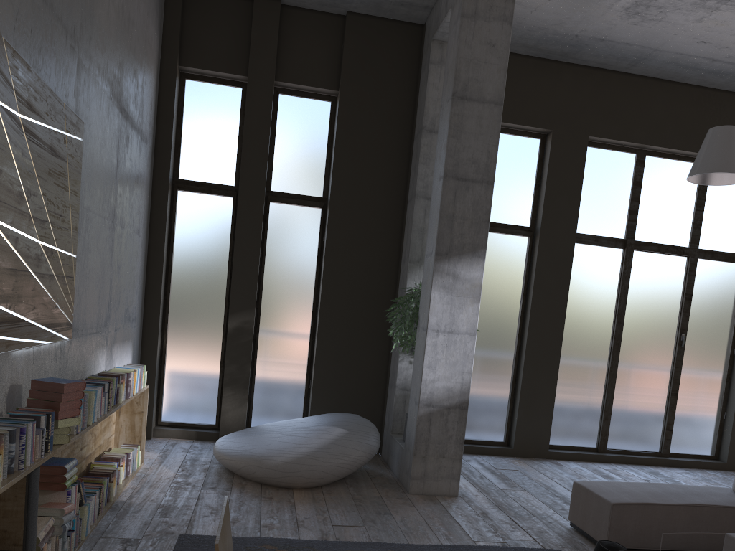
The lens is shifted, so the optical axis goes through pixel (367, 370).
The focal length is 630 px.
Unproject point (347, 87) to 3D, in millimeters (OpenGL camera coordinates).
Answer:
(-229, 3273, -7292)

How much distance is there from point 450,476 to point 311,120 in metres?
4.54

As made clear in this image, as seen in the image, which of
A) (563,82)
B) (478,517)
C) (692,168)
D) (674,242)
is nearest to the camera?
(692,168)

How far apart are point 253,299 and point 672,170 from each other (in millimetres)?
5931

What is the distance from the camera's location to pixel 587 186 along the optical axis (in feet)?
27.6

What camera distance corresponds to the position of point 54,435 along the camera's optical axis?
3.56 m

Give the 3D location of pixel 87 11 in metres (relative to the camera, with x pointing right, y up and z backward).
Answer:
(-1.92, 2.46, -4.31)

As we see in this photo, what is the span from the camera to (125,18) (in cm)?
534

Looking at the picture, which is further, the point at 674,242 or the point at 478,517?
the point at 674,242

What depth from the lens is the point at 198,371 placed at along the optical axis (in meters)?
7.68

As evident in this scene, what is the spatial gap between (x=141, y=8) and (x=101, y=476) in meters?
4.31

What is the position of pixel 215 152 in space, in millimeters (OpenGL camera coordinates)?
(-1795, 2577, -7443)

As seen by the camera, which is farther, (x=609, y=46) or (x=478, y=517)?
(x=609, y=46)

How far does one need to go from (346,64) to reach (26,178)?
4.85 meters

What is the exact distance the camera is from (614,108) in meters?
8.14

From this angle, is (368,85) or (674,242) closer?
(368,85)

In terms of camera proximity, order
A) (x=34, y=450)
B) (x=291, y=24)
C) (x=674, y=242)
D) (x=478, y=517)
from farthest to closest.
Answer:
(x=674, y=242), (x=291, y=24), (x=478, y=517), (x=34, y=450)

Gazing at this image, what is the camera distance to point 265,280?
25.2ft

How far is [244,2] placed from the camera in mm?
7129

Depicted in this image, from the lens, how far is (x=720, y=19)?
6.57 m

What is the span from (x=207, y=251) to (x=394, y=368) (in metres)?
2.65

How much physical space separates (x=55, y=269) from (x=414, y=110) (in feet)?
16.0

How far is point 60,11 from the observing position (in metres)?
3.82
